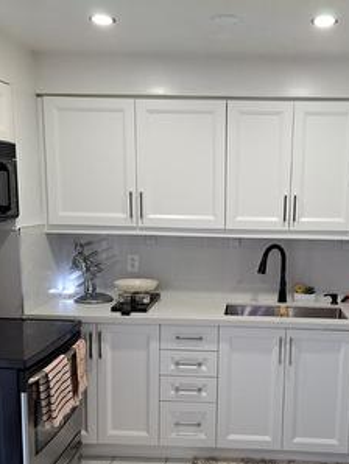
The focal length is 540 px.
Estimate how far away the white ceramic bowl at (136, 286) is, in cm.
336.1
